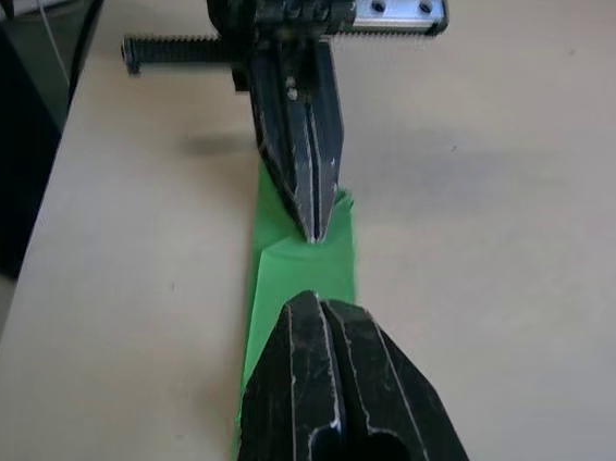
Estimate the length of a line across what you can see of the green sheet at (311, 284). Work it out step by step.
Real span ≈ 3.8 cm
Edge pixels: (251, 280), (354, 288)
Apparent span = √((354 − 251)² + (288 − 280)²) = 103 px
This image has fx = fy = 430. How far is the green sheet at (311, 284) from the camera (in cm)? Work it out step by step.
Distance from the camera = focal length × real span / apparent span = 430 × 3.8 / 103 = 15.9 cm
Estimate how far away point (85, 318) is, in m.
0.146
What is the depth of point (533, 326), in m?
0.152
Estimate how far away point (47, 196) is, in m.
0.177
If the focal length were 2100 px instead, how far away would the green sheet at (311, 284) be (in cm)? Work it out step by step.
Distance from the camera = focal length × real span / apparent span = 2100 × 3.8 / 103 = 77.5 cm
